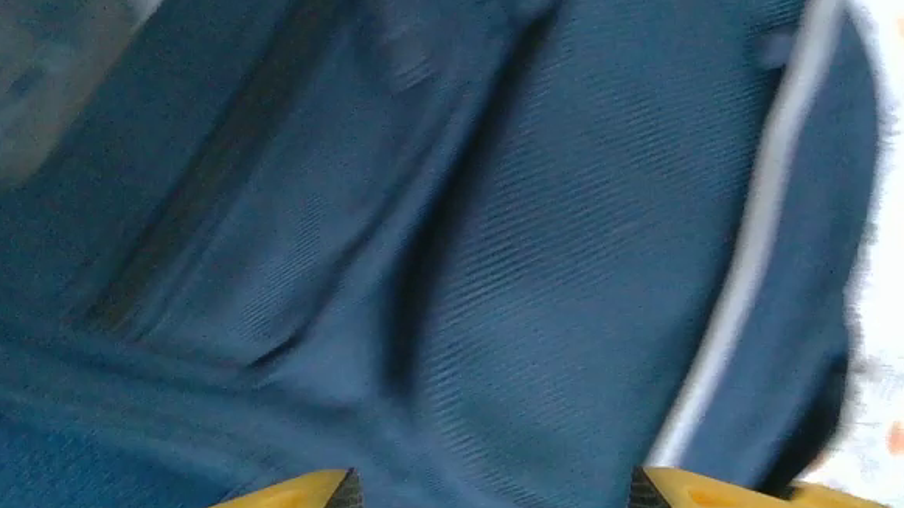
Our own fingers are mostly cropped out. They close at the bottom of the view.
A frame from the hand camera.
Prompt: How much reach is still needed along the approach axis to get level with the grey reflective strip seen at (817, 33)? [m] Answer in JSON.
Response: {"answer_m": 0.185}

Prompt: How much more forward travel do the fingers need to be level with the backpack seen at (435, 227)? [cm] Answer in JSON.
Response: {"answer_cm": 7.9}

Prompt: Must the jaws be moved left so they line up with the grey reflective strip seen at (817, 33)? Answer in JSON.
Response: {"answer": false}

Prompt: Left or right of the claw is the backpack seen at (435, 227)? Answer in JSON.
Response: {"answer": "left"}

